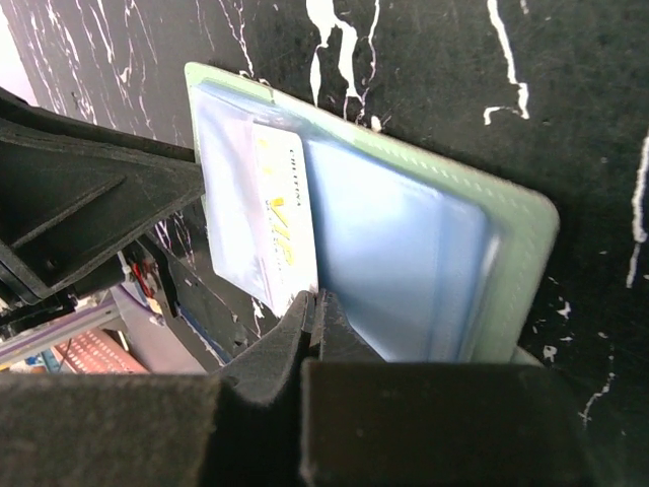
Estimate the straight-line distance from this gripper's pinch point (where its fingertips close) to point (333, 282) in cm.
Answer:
0.8

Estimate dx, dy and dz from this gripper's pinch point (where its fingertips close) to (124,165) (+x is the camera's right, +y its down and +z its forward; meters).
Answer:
(-0.079, -0.051, 0.034)

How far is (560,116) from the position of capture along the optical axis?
82 millimetres

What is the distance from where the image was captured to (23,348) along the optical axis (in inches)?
27.47

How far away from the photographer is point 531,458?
0.028 m

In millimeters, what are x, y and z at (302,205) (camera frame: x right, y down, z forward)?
(-7, -12, 145)

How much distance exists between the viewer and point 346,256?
5.55 inches

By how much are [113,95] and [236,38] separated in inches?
7.20

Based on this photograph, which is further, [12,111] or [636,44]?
[12,111]

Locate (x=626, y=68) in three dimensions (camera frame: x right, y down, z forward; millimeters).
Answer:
(50, -29, 71)

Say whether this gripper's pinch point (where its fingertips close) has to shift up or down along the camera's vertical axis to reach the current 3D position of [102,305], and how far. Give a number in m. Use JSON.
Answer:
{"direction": "down", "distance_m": 0.087}

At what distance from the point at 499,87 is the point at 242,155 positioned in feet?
0.340

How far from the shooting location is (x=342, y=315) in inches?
4.59

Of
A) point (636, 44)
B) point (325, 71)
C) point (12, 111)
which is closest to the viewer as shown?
point (636, 44)

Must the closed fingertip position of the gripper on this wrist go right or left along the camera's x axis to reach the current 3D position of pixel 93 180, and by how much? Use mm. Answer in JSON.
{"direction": "left", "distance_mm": 90}

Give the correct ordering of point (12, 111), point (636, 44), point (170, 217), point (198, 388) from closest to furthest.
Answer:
1. point (198, 388)
2. point (636, 44)
3. point (12, 111)
4. point (170, 217)

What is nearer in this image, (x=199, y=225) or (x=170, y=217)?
(x=199, y=225)

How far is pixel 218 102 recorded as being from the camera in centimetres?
17.1

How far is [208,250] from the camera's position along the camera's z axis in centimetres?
27.0

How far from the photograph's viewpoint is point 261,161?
157 mm

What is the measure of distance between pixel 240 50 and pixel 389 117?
0.241 feet

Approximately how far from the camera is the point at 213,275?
282 millimetres

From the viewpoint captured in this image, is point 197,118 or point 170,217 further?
point 170,217

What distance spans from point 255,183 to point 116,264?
1.023 feet

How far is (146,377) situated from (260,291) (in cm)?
16.3

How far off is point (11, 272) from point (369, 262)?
0.136 m

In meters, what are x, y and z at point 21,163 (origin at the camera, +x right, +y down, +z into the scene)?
(-0.113, -0.030, 0.166)
